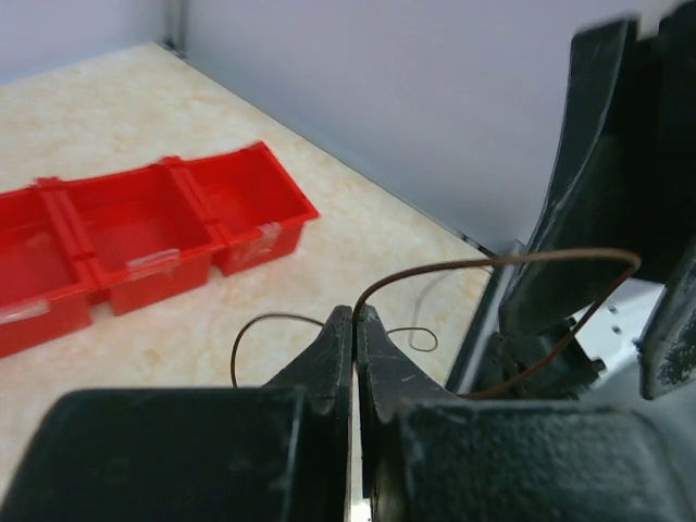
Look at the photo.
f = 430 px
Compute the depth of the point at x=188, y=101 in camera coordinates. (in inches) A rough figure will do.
roughly 27 inches
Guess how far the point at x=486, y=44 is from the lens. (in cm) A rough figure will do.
roughly 57 centimetres
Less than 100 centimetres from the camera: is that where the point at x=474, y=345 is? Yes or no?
yes
